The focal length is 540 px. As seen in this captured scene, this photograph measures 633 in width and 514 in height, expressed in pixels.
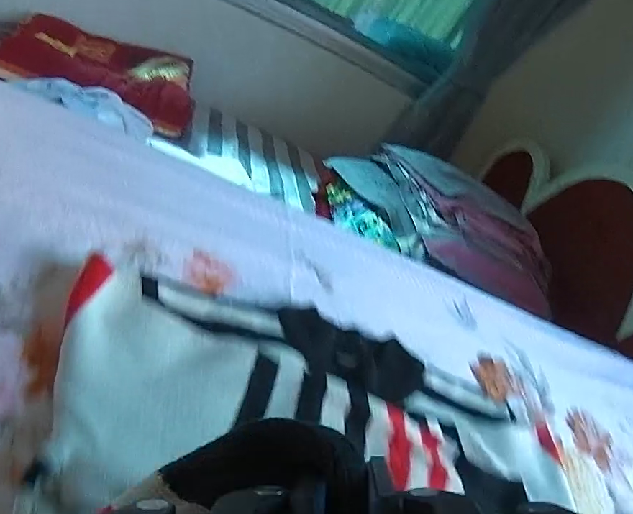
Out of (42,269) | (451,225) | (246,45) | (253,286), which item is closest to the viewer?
(42,269)

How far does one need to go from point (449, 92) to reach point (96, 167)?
1702 millimetres

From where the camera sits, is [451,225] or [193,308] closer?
[193,308]

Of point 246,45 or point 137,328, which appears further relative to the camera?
point 246,45

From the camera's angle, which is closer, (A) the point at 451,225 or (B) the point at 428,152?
(A) the point at 451,225

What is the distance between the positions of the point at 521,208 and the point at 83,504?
192.2 centimetres

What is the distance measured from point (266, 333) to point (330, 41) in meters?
1.696

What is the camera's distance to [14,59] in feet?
3.827

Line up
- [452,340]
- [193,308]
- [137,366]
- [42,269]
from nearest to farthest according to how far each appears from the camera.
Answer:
1. [137,366]
2. [42,269]
3. [193,308]
4. [452,340]

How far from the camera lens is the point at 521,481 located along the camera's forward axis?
40.8 cm

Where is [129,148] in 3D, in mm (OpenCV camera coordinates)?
(-210, -128, 576)

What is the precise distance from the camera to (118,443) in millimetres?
253

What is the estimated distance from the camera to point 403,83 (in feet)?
6.591

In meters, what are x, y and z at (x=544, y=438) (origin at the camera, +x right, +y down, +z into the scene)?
(0.236, 0.182, 0.494)

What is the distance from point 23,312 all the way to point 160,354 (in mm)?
98

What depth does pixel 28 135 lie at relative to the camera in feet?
1.579

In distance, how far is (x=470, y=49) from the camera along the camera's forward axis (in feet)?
6.137

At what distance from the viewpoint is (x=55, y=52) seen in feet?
4.196

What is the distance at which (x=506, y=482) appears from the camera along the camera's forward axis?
0.400 meters

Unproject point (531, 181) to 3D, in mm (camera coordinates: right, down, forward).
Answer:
(801, -305, 1898)

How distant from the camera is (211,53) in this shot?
70.46 inches

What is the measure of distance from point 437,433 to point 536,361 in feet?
1.136

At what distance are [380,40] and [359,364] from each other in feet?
6.433
